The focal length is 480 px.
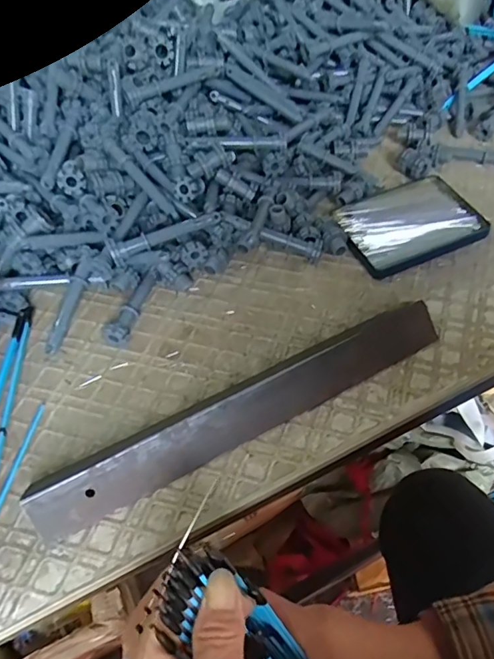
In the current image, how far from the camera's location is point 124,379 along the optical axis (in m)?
0.394

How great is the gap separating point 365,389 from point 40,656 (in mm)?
732

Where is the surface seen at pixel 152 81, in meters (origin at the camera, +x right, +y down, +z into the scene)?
(-0.083, -0.227, 0.499)

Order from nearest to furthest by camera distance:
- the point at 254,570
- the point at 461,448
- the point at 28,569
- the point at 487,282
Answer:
the point at 28,569 < the point at 487,282 < the point at 461,448 < the point at 254,570

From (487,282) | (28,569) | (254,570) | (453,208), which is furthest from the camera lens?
(254,570)

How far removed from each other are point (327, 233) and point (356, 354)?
0.132m

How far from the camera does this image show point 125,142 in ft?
1.538

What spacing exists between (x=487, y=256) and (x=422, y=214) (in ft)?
0.257

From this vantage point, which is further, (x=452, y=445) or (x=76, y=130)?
(x=452, y=445)

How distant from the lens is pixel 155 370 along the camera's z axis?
39.5cm

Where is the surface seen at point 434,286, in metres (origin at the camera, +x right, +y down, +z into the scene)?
(0.169, -0.037, 0.417)

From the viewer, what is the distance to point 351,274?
43.8cm

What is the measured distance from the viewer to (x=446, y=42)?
2.032 ft

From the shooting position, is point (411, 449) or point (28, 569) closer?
point (28, 569)

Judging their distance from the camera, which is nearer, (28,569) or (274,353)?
(28,569)

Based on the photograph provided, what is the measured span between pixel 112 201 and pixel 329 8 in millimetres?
373

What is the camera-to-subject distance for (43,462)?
356 mm

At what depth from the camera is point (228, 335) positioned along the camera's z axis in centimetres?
41.0

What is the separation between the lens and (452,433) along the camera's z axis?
883 millimetres

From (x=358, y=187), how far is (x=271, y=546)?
0.787 m

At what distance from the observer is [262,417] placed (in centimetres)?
34.7

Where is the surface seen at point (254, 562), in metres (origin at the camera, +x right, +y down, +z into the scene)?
(0.018, 0.496, 0.974)

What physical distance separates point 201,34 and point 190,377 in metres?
0.372
